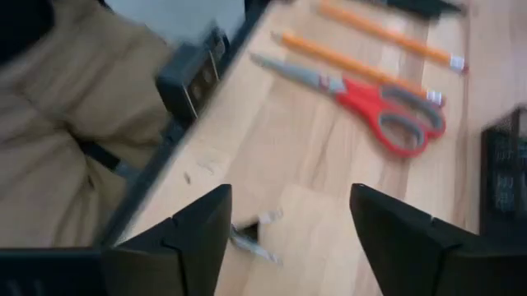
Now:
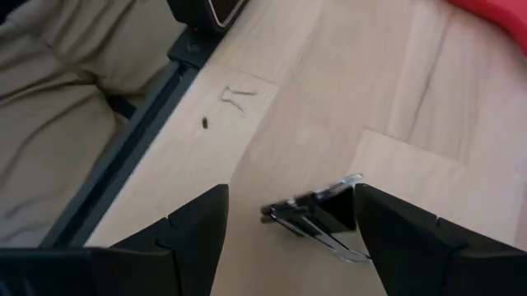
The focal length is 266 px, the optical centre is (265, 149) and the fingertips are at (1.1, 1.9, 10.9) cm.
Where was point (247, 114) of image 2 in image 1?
[214, 175]
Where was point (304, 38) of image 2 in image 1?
[250, 123]
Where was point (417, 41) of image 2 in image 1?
[318, 125]
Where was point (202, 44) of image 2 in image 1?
[182, 125]
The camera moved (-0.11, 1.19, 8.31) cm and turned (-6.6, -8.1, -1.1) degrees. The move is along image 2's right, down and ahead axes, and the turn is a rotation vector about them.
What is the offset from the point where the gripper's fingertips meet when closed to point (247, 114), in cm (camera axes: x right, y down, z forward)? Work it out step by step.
In image 1: (214, 175)
Lens distortion: small
Corrected for the turn = (214, 175) rotated by (6.6, 8.1, 1.1) degrees = (252, 143)
Disparity in y = 143 − 114 = 29 px
Pixels from centre = 143 − 149 = -6 px
Depth = (focal length × move down − pixels from centre × move ahead) ÷ disparity = (266 × 1.19 − (-6) × 8.31) ÷ 29 = (316.54 − (-49.86)) ÷ 29 = 366.4 ÷ 29 = 12.6 cm
Right of the camera = (x − centre x) × depth ÷ focal length = (247 − 265) × 12.6 ÷ 266 = -0.9 cm
Down from the camera = (y − centre y) × depth ÷ focal length = (114 − 149) × 12.6 ÷ 266 = -1.7 cm
Offset = (right, down, depth) − fingertips = (-0.9, -1.7, 12.6) − (1.1, 1.9, 10.9) = (-2.0, -3.6, 1.7) cm
Would closing now pinch that exact spot? no
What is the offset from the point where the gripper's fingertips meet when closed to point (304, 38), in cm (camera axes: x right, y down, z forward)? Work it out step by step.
In image 1: (250, 123)
Lens distortion: small
Corrected for the turn = (250, 123) rotated by (6.6, 8.1, 1.1) degrees = (289, 92)
Disparity in y = 92 − 38 = 54 px
Pixels from centre = 92 − 149 = -57 px
Depth = (focal length × move down − pixels from centre × move ahead) ÷ disparity = (266 × 1.19 − (-57) × 8.31) ÷ 54 = (316.54 − (-473.67)) ÷ 54 = 790.21 ÷ 54 = 14.6 cm
Right of the camera = (x − centre x) × depth ÷ focal length = (304 − 265) × 14.6 ÷ 266 = 2.1 cm
Down from the camera = (y − centre y) × depth ÷ focal length = (38 − 149) × 14.6 ÷ 266 = -6.1 cm
Offset = (right, down, depth) − fingertips = (2.1, -6.1, 14.6) − (1.1, 1.9, 10.9) = (1.0, -8.0, 3.7) cm
Would closing now pinch that exact spot? no
